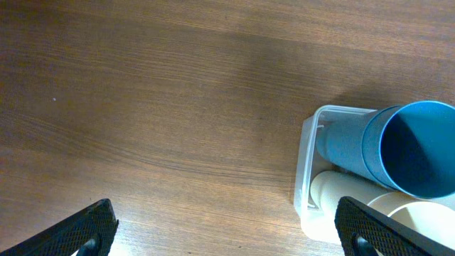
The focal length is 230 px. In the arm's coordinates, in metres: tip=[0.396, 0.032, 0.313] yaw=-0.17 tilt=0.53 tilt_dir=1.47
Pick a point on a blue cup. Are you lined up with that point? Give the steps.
Blue cup: at (391, 144)
Spot straight below the gripper: (235, 160)
Offset right in the picture ~ 0.205 m
Offset up in the picture ~ 0.030 m
Picture right, in the arm's axes = (cos(yaw), sin(yaw)) = (cos(-0.17), sin(-0.17)) = (0.986, -0.169)
Picture up, in the arm's axes = (-sin(yaw), cos(yaw)) = (0.169, 0.986)
Move = offset right * picture right + offset up * picture up = 0.205 * (0.986, -0.169) + 0.030 * (0.169, 0.986) = (0.207, -0.005) m
Target = tip + move = (0.396, 0.032) + (0.207, -0.005) = (0.603, 0.027) m
Length of the move = sqrt(0.207**2 + (-0.005)**2) = 0.207 m
Lined up (within 0.02 m)? 0.207 >= 0.02, so no
